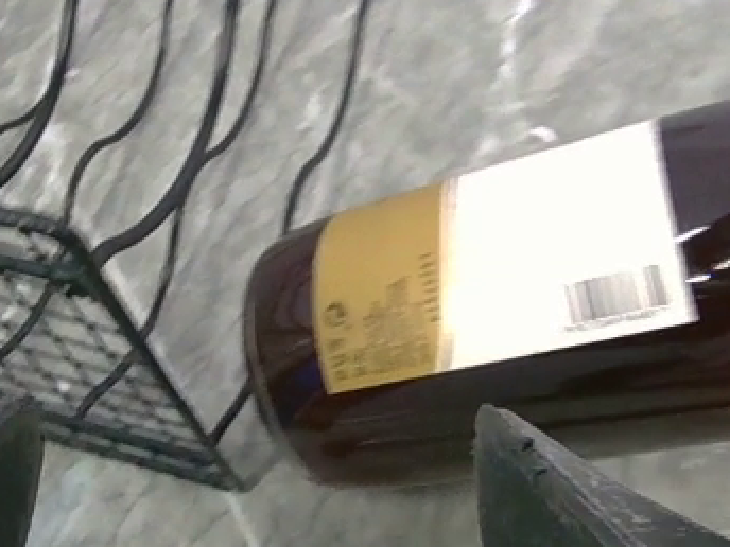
<question>If the camera turned toward the label at 510,263 and badly overshot, from which edge of the view would the label at 510,263 leave, left or right?</question>
<answer>Left</answer>
<question>Suppose the label at 510,263 gets nudged to the right in the picture; would it end up more centred?</question>
<answer>No</answer>
